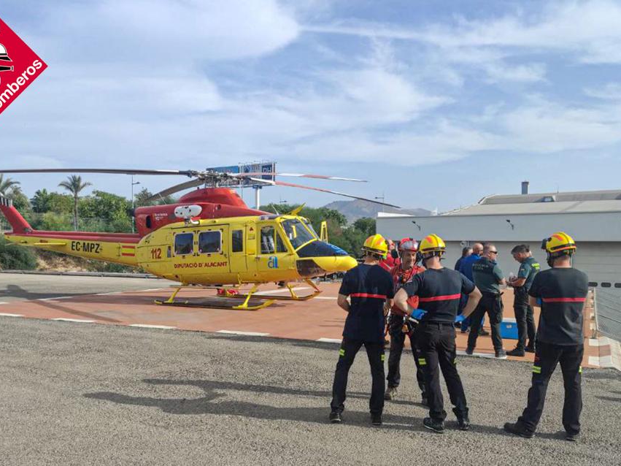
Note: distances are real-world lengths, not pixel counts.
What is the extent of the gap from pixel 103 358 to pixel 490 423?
5.61 m

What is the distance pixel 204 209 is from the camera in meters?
14.1

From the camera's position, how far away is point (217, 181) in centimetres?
1442

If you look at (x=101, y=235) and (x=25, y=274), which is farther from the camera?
(x=25, y=274)

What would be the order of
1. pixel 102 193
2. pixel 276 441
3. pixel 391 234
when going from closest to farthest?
pixel 276 441
pixel 391 234
pixel 102 193

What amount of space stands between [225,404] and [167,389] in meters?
0.93

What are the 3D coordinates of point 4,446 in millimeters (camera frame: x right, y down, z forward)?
(-2669, 1863, 4407)

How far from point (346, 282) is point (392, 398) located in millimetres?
1697

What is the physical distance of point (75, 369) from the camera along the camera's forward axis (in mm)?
7075

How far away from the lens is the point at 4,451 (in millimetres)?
4299

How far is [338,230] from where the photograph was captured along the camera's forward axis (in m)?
58.0

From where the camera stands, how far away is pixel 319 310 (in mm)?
13230

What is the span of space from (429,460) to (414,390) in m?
2.07

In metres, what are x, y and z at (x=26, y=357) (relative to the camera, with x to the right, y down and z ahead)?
(-4.37, 1.92, 7.78)

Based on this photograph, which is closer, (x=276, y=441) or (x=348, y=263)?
(x=276, y=441)

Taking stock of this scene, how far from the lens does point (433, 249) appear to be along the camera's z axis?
534 centimetres

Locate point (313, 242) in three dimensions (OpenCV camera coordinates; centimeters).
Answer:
(7, 23, 1294)

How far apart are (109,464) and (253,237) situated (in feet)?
30.0

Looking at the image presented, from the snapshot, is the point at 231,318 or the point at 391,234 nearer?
the point at 231,318

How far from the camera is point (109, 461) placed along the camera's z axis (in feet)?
13.6

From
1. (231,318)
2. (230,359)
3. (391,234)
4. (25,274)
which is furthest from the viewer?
(391,234)

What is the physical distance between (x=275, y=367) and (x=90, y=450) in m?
3.30

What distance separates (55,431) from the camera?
15.7 feet
